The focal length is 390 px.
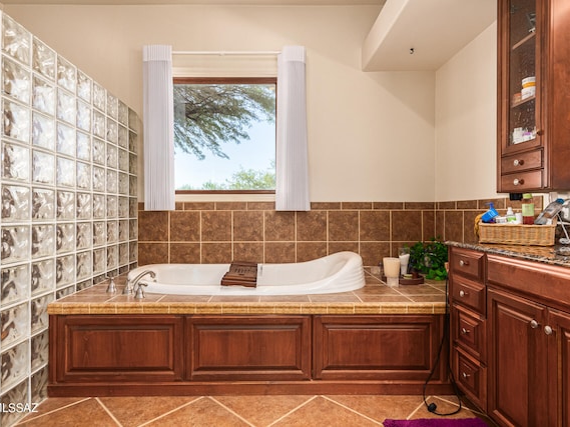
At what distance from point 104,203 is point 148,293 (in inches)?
31.2

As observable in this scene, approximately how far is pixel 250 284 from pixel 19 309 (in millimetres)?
1249

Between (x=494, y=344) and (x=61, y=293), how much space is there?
2.26 meters

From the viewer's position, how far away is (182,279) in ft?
10.3

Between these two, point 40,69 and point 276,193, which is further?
point 276,193

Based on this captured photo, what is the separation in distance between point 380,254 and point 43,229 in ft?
8.35

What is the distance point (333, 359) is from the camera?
220 centimetres

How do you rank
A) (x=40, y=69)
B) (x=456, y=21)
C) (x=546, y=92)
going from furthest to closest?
(x=456, y=21) > (x=40, y=69) > (x=546, y=92)

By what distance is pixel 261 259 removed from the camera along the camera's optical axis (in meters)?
3.35

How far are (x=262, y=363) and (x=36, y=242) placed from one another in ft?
4.50

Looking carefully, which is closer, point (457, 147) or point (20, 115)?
point (20, 115)

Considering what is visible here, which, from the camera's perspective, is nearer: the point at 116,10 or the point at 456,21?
the point at 456,21

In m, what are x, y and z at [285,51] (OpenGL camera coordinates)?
(0.00, 1.37, -3.27)

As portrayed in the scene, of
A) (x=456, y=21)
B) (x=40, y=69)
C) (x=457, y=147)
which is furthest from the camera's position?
(x=457, y=147)

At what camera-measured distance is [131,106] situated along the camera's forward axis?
3.32 meters

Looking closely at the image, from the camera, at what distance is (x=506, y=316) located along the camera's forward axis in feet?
5.32

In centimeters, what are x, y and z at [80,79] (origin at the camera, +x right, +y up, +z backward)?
(-127, 84, -237)

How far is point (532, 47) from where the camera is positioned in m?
1.79

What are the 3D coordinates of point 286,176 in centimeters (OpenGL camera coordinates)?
(1, 31, -325)

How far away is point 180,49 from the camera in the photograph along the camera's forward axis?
3324mm

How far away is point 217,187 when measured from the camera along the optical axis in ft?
11.0

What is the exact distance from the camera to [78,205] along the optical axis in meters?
2.35

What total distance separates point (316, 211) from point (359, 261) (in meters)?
0.83
